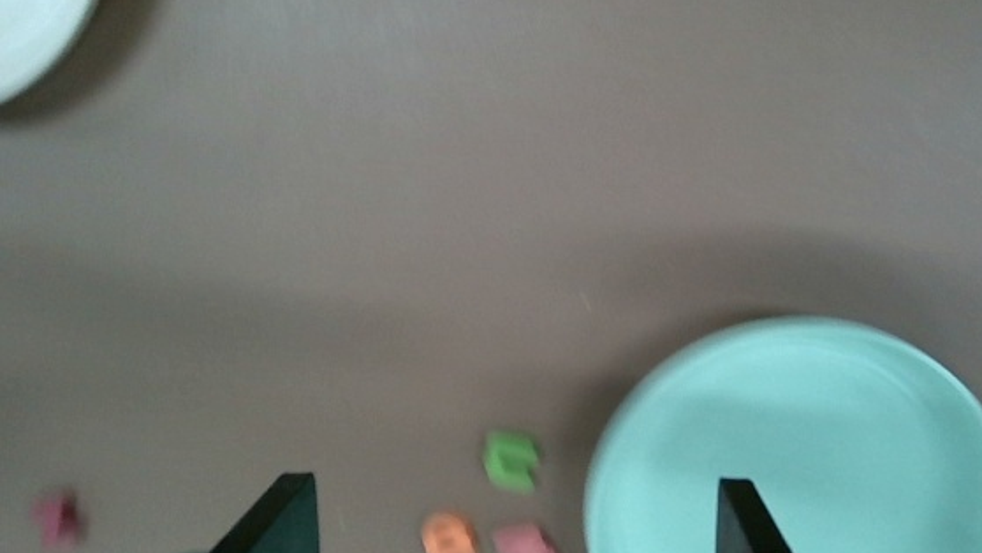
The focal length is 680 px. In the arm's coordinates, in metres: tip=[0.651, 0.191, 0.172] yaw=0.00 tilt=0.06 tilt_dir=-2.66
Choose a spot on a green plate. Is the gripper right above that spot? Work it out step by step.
Green plate: pixel (799, 474)
Where the gripper would land: (559, 318)
Offset right in the picture ≈ 0.117 m
Offset up in the picture ≈ -0.077 m
Picture right, in the arm's axes = (cos(yaw), sin(yaw)) = (cos(0.00), sin(0.00)) = (1.000, 0.000)
Picture up, in the arm's axes = (-sin(yaw), cos(yaw)) = (0.000, 1.000)
Move = offset right · picture right + offset up · picture up = 0.117 · (1.000, 0.000) + (-0.077) · (0.000, 1.000) = (0.117, -0.077) m
New position = tip + move = (0.651, 0.191) + (0.117, -0.077) = (0.768, 0.114) m
Distance to move = √(0.117² + (-0.077)²) = 0.140 m
Lined up (within 0.02 m)? 0.140 ≥ 0.02, so no
